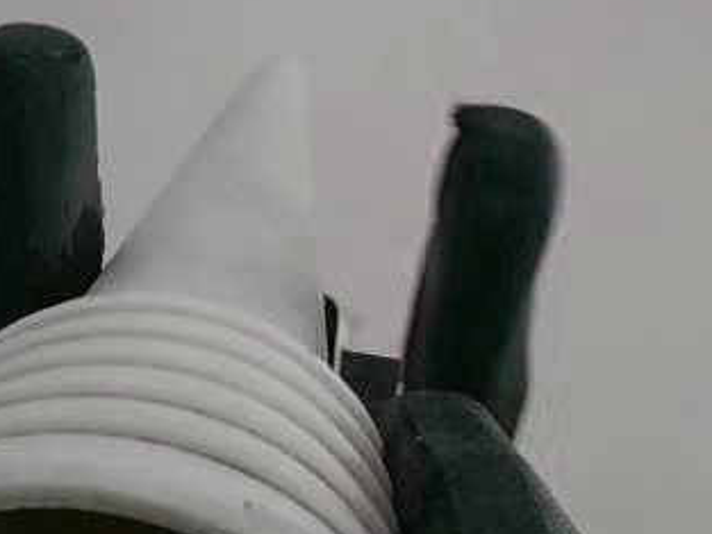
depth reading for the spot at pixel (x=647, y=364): 67.7 centimeters.
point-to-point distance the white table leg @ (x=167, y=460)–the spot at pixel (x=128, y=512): 0.4 centimeters.
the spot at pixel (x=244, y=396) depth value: 7.0 centimeters.
